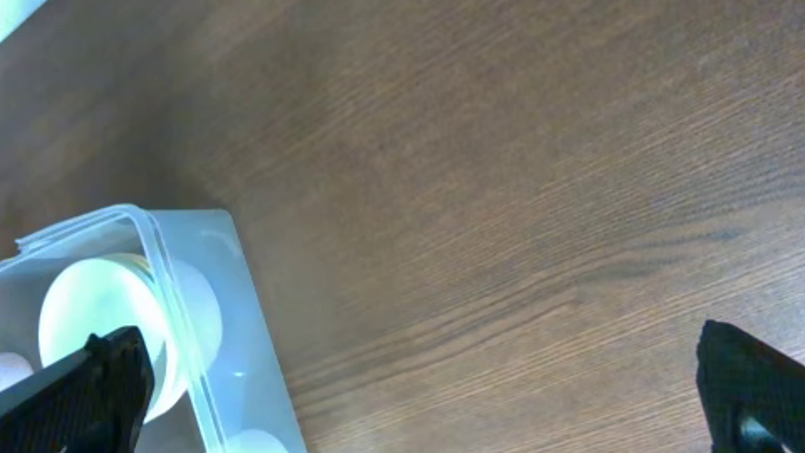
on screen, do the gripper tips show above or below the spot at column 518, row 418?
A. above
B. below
A
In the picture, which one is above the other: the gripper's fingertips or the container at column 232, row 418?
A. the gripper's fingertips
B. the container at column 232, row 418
A
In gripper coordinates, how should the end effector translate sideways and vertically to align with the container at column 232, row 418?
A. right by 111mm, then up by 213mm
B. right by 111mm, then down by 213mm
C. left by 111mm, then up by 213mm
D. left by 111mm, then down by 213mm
D
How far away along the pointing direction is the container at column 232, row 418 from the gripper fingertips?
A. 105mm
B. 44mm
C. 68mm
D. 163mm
D
